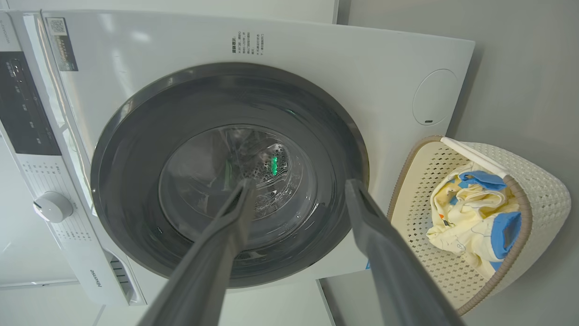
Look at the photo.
the door at pixel column 133, row 150 depth value:
0.343 m
the spot at pixel column 126, row 88 camera depth:
0.334 m
camera-to-spot at pixel column 294, row 88 distance:
0.338 m
the spot at pixel column 531, row 63 camera range:
0.367 m
est. distance the clothes at pixel column 471, row 216 to the spot at pixel column 477, row 80:
0.282 m
